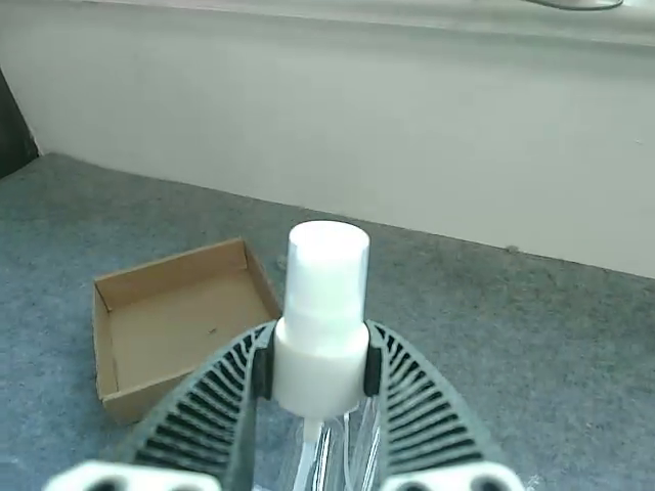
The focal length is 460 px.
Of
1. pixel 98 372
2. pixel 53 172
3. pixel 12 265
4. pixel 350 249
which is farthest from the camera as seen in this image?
pixel 53 172

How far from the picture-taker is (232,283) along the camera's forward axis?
490mm

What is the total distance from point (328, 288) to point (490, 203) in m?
0.428

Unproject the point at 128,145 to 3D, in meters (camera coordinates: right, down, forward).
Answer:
(-0.296, -0.141, 0.651)

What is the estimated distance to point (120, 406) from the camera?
352mm

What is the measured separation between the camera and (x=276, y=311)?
42.1 centimetres

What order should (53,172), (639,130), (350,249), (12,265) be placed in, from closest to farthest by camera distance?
(350,249) < (639,130) < (12,265) < (53,172)

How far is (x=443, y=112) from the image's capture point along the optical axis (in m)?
0.455

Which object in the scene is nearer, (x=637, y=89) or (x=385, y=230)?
(x=637, y=89)

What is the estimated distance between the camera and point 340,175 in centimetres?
54.8

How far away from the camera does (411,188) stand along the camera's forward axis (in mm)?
523

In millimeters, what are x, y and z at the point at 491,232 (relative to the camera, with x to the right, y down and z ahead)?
(171, -15, 519)

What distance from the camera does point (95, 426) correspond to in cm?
37.3

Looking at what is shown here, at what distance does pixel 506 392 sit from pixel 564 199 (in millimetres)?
205

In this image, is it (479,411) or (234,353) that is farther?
(479,411)

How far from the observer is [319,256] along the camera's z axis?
0.105 metres

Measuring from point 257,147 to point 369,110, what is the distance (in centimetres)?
15.9

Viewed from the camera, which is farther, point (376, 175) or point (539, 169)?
point (376, 175)

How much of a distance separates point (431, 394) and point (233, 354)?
46mm

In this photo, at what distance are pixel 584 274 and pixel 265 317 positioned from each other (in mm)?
336

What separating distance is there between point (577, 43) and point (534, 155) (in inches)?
4.16

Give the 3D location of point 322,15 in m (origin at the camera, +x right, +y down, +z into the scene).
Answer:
(-0.015, -0.209, 0.420)

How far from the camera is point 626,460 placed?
0.341 m
